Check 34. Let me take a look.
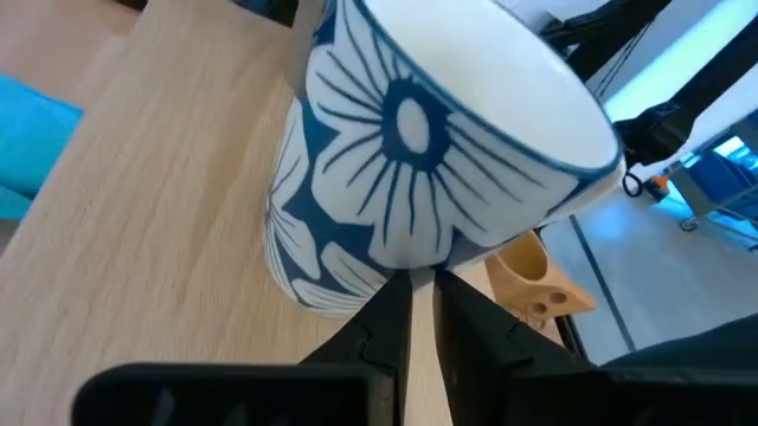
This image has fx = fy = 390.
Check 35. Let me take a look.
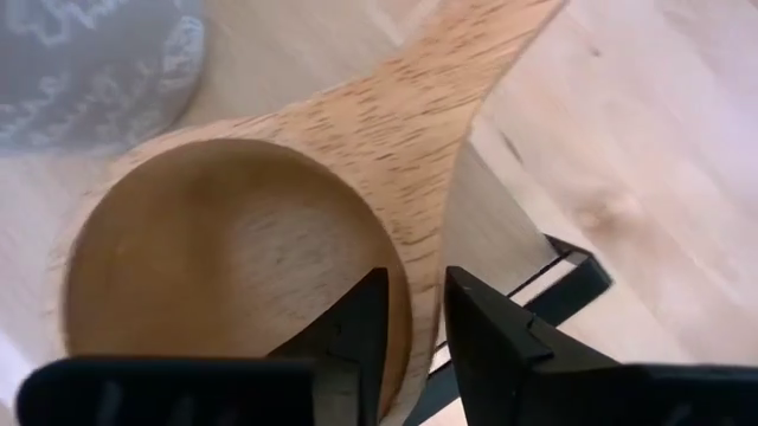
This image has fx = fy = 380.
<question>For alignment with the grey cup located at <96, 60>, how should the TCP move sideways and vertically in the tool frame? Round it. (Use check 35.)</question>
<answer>Left: 3 inches and up: 2 inches.</answer>
